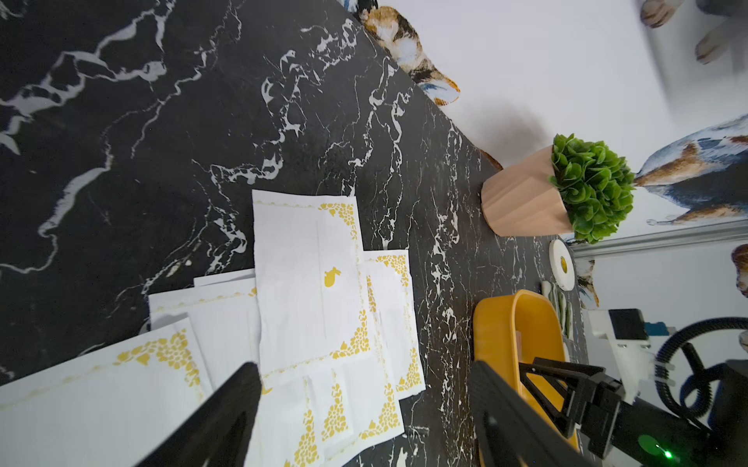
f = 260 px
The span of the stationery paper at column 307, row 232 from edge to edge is 9.5 cm.
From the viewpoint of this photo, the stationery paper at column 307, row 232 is 23.5 cm away.
